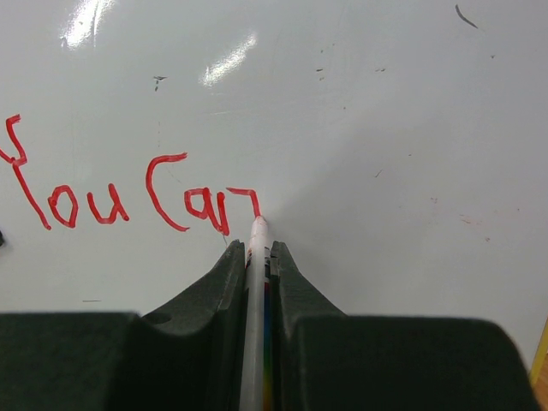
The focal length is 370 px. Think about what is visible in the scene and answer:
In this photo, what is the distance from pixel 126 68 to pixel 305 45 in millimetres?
79

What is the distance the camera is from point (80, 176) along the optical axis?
0.605ft

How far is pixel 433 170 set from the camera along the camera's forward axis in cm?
18.0

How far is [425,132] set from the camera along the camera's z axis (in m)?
0.17

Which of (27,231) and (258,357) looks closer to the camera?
(258,357)

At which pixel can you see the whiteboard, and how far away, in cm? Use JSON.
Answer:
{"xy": [395, 128], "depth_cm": 17.2}

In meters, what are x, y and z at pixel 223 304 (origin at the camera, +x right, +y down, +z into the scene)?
(-0.012, 0.023, 0.086)

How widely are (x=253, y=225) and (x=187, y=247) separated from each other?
41 millimetres

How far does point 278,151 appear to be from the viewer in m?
0.18

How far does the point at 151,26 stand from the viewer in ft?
0.51

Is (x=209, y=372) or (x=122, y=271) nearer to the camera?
(x=209, y=372)

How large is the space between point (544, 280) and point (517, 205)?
0.06 metres

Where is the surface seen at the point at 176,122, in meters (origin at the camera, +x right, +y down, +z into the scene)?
(-0.045, -0.039, 0.172)

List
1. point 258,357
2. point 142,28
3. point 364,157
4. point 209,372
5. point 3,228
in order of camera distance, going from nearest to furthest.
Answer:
point 209,372 → point 258,357 → point 142,28 → point 364,157 → point 3,228

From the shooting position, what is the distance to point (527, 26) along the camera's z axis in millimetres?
152

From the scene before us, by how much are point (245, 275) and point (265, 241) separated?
3.6 cm

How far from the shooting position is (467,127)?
170mm

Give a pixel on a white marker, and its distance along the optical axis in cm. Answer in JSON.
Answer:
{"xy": [256, 292], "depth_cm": 12.3}

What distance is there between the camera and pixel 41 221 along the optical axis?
0.643ft
